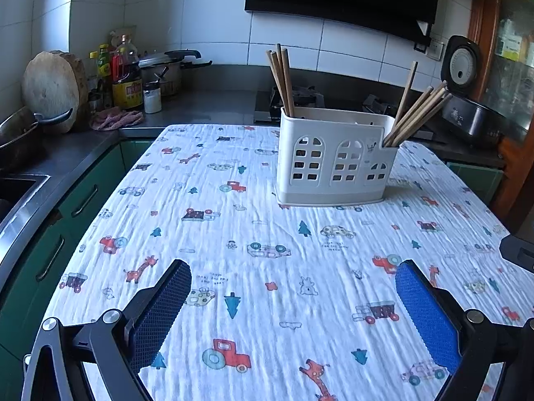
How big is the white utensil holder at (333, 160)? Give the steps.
True span: about 15.8 cm
Opposite edges: (334, 206), (340, 110)
Apparent span = sqrt((340 - 334)^2 + (206 - 110)^2) = 96 px
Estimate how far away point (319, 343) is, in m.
0.223
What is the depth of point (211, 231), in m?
0.340
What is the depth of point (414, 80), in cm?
118.1
